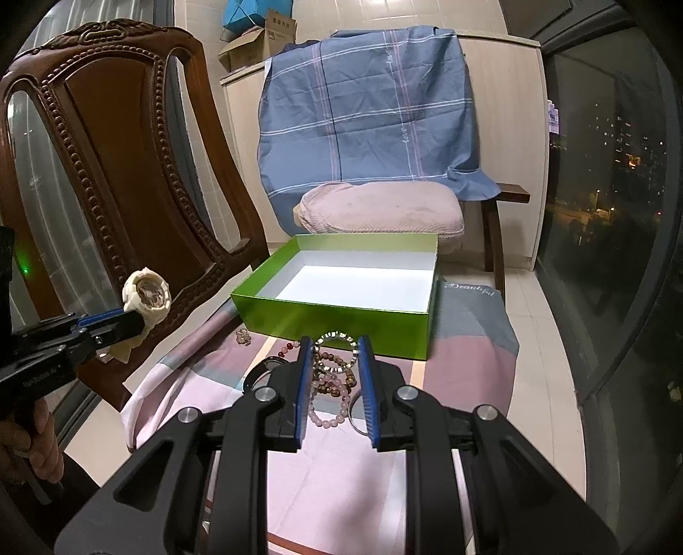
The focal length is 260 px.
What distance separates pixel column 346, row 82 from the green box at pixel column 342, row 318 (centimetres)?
103.6 centimetres
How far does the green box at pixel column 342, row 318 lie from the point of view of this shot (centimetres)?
29.8 centimetres
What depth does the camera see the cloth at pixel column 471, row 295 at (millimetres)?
368 millimetres
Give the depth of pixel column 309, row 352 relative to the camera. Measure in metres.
0.112 metres
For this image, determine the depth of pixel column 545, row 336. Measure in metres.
0.735 metres
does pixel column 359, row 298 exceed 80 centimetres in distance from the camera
No
